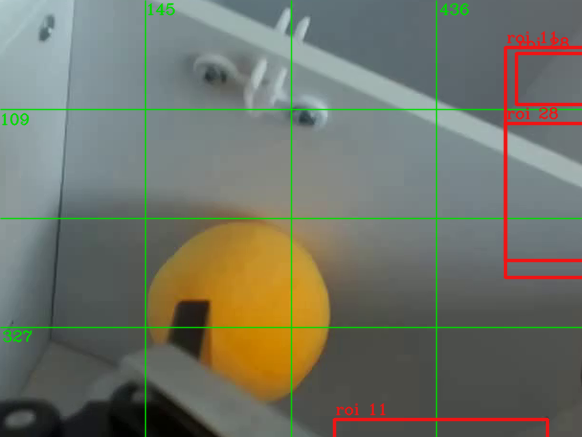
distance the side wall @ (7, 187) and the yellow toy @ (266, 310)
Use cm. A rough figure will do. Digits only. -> 9
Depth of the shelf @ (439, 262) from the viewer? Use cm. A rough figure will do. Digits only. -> 25
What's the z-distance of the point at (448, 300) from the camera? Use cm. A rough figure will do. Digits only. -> 27
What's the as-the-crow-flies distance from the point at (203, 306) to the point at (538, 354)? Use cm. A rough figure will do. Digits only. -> 18
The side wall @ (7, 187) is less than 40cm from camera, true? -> Yes.
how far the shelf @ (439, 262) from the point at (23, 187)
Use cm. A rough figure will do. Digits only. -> 15
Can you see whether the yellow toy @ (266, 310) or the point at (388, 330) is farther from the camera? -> point at (388, 330)
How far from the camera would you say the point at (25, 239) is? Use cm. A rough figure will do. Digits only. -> 26
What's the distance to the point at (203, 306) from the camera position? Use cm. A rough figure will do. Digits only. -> 15
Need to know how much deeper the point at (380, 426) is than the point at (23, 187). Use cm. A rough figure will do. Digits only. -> 14
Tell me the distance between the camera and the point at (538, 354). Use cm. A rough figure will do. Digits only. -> 28
